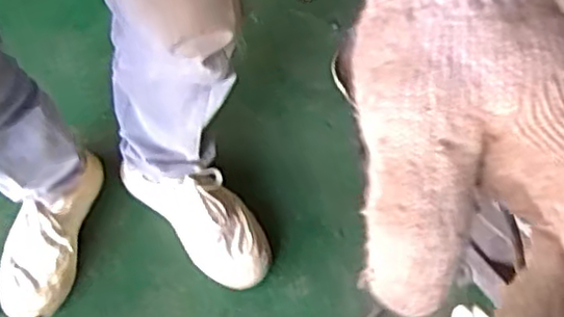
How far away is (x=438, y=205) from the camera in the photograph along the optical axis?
21.1 cm

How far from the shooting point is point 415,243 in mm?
214

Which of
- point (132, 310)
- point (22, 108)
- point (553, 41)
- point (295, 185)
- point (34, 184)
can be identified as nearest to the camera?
point (553, 41)

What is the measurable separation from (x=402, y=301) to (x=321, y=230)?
2.746 ft

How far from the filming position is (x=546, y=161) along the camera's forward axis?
0.207 m

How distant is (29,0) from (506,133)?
1237 millimetres

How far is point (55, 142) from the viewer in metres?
0.816

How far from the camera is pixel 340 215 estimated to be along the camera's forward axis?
1.078m

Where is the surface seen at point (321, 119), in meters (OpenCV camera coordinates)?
(0.059, -0.064, 1.155)

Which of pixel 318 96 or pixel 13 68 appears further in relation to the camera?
pixel 318 96

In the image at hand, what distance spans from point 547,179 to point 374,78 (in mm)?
54

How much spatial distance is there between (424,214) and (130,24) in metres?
0.533

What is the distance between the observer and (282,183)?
1103 mm

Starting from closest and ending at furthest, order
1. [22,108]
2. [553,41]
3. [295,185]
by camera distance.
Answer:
[553,41]
[22,108]
[295,185]

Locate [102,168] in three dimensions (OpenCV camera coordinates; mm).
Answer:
(-275, 16, 1059)

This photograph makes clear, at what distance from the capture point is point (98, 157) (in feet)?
3.469

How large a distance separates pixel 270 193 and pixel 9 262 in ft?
1.305

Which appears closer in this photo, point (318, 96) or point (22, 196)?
point (22, 196)

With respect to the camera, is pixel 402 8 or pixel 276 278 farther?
pixel 276 278

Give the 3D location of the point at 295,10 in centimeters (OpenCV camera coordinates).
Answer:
(2.1, -25.8, 124.8)

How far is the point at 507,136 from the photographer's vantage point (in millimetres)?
211

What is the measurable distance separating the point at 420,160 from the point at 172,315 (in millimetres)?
811

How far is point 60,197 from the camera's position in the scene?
3.037 feet
